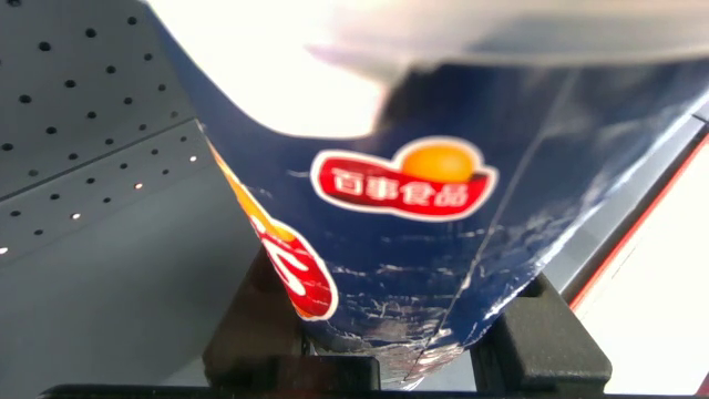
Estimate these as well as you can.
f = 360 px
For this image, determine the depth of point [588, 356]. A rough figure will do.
roughly 7 centimeters
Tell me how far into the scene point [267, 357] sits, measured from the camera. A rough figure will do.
roughly 7 centimeters
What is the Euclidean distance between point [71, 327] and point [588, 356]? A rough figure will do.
roughly 33 centimeters
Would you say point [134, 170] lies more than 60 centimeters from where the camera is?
no
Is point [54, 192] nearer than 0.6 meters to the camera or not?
yes
